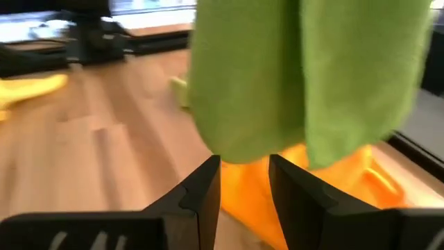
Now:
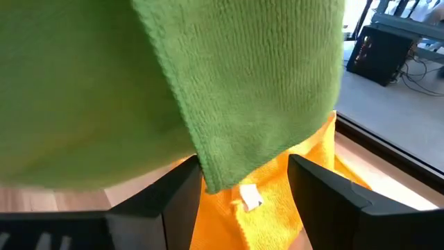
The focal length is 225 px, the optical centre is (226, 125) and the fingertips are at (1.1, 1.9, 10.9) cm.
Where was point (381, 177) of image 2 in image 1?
[415, 183]
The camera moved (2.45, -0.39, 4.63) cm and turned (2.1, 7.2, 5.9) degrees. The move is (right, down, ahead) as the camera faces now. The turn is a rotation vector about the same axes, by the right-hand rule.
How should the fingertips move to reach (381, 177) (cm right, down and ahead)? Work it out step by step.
In image 1: (415, 183)
Lens distortion: small
Without the rotation = (415, 183) rotated by (-2.1, -7.2, -5.9) degrees = (377, 169)
Disparity in y = 169 - 177 = -8 px, too small to triangulate
Depth by eye ≈ 28.9 cm
Right of the camera ≈ 20.1 cm
Down from the camera ≈ 6.7 cm
From the fingertips = (right, down, depth) - fingertips = (20.1, 6.7, 28.9) - (1.1, 1.9, 10.9) = (19.0, 4.8, 18.0) cm
Would closing now pinch that exact spot? no
